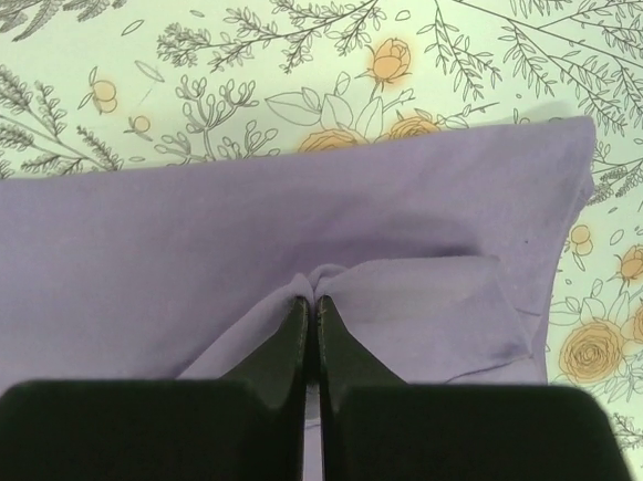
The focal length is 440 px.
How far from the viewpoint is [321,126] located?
20.3 cm

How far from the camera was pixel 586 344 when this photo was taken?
244 millimetres

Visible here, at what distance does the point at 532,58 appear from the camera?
0.680ft

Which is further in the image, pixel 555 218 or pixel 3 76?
pixel 555 218

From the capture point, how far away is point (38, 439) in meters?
0.031

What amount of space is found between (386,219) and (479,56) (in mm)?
87

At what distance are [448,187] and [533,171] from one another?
43mm

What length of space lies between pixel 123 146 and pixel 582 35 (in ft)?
0.725

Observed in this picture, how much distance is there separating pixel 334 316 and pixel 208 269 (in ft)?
0.339

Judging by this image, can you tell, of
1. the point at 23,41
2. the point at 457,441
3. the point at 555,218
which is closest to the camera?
the point at 457,441

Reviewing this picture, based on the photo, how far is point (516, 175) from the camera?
0.212 m

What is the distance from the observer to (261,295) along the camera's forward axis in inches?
8.35

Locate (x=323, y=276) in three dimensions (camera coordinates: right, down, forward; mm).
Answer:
(1, 17, 207)

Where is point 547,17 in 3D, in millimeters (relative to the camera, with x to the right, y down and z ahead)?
(106, -104, 204)

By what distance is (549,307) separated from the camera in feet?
0.762

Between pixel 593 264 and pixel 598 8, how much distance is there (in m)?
0.127

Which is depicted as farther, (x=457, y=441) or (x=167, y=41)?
(x=167, y=41)

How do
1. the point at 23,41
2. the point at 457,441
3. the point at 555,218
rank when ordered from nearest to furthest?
the point at 457,441
the point at 23,41
the point at 555,218

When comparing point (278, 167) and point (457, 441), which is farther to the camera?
point (278, 167)

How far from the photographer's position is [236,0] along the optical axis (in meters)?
0.188

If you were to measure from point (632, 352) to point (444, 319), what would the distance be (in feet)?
0.409

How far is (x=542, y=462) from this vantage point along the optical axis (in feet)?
0.098

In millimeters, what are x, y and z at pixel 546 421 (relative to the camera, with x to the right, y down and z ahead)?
(17, 13, 32)
